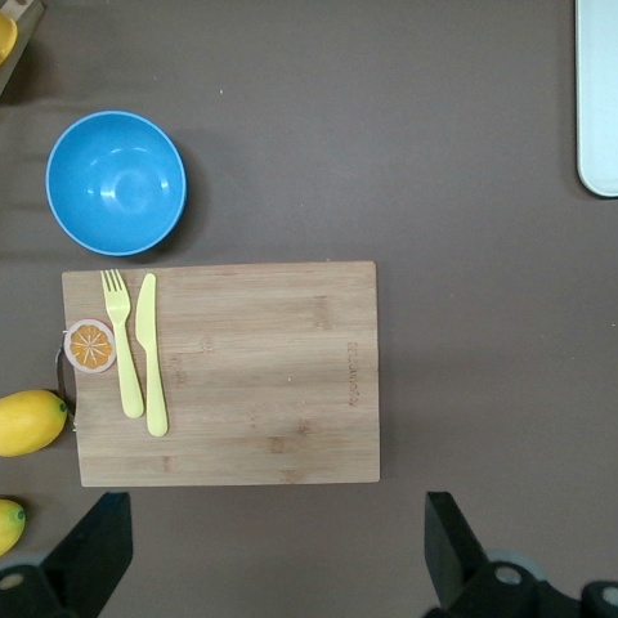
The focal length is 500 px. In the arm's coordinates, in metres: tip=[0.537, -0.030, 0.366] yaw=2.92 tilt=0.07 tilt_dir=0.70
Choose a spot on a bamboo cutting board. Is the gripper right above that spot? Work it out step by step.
Bamboo cutting board: at (271, 344)
Going straight down, the gripper lands at: (315, 325)
Error right in the picture: about -0.047 m
Error up in the picture: about -0.020 m
Picture right, in the arm's axes = (cos(yaw), sin(yaw)) = (cos(2.92), sin(2.92)) = (-0.976, 0.220)
Picture up, in the arm's axes = (-sin(yaw), cos(yaw)) = (-0.220, -0.976)
Move = error right * picture right + error up * picture up = -0.047 * (-0.976, 0.220) + (-0.020) * (-0.220, -0.976) = (0.050, 0.009) m
Target = tip + move = (0.537, -0.030) + (0.050, 0.009) = (0.587, -0.021) m
Distance to move = sqrt(0.050^2 + 0.009^2) = 0.051 m
Lined up (within 0.02 m)? 0.051 >= 0.02, so no
